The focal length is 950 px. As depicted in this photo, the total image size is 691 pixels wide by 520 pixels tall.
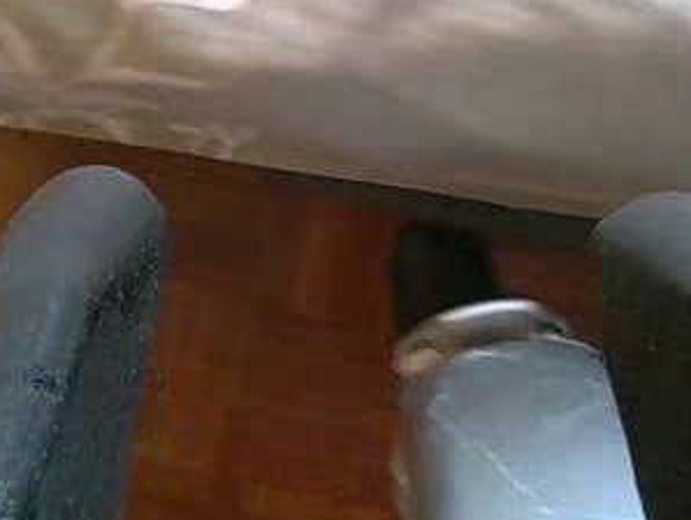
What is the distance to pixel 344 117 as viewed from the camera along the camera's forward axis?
0.886 feet

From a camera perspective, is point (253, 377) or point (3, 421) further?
point (253, 377)

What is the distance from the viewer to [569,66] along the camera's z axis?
0.806 ft

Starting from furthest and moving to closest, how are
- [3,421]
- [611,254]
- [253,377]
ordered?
[253,377] > [611,254] > [3,421]

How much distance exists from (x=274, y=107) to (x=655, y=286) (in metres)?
0.195

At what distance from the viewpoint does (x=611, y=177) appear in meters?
0.283

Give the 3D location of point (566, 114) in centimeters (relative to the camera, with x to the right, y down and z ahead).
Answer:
(6.2, -4.1, 26.0)

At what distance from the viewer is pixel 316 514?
28.20 inches

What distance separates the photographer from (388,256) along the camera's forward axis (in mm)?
696

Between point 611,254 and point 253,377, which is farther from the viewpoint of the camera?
point 253,377

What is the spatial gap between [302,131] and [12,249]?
20.4 cm

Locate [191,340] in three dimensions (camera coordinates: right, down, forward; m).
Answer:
(-0.117, 0.059, 0.703)

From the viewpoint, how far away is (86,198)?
0.090 meters

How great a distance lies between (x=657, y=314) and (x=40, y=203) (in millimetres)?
60

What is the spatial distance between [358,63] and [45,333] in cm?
19.6

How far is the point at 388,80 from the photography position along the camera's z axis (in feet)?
0.843

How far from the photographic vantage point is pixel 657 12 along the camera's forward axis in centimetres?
23.2

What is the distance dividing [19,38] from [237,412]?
1.551 ft

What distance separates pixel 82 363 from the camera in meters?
0.068

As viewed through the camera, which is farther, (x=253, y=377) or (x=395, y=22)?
(x=253, y=377)

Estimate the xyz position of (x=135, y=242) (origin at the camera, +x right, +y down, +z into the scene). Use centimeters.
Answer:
(-2.0, -0.2, 8.7)

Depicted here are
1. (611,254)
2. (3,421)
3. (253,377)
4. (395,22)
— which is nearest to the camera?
(3,421)

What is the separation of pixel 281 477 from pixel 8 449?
67.2 centimetres
